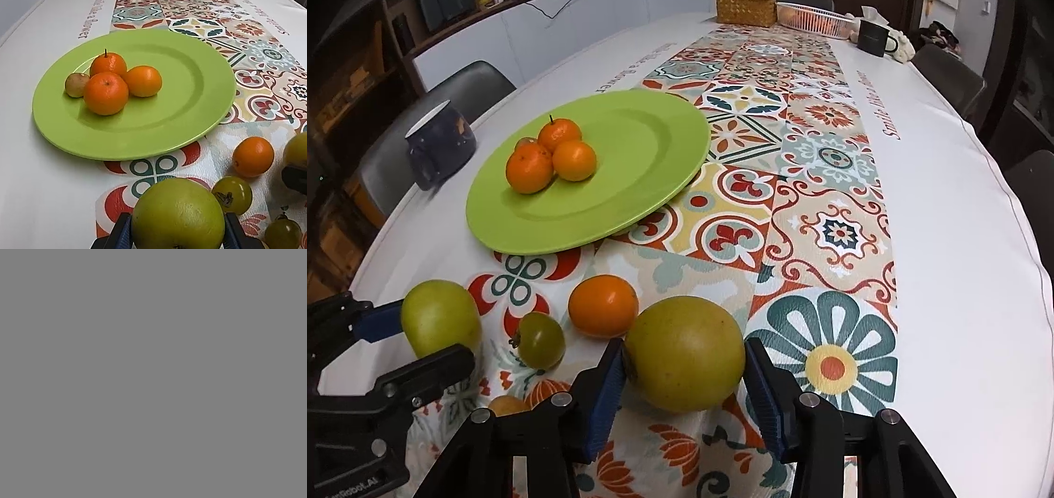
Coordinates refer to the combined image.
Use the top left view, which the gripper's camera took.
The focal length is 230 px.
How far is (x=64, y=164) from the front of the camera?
0.190 meters

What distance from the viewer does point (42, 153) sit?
200mm

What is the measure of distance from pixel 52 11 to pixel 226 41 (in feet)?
1.498

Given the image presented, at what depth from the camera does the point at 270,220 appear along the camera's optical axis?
0.144 m

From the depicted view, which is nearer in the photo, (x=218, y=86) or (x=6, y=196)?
(x=6, y=196)

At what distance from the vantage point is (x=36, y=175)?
0.184m

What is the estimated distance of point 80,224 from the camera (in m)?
0.153

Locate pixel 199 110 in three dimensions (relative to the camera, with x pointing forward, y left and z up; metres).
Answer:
(0.202, -0.041, 0.013)

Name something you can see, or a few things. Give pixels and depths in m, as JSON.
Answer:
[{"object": "green plate", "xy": [190, 87], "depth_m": 0.240}, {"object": "loose orange", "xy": [253, 155], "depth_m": 0.156}, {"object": "patterned runner", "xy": [253, 32], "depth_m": 0.357}, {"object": "large green apple", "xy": [177, 223], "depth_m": 0.087}]

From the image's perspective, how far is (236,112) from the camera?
22.1cm

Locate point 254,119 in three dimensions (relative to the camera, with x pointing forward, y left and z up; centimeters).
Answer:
(21.4, -10.2, 0.8)

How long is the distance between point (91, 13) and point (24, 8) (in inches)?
45.97

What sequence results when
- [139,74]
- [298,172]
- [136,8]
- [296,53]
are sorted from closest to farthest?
[298,172], [139,74], [296,53], [136,8]

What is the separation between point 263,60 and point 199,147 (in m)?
0.191

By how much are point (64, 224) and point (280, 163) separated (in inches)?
7.54

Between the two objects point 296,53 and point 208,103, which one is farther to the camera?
point 296,53

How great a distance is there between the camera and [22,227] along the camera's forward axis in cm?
15.1

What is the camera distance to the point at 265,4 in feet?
1.642
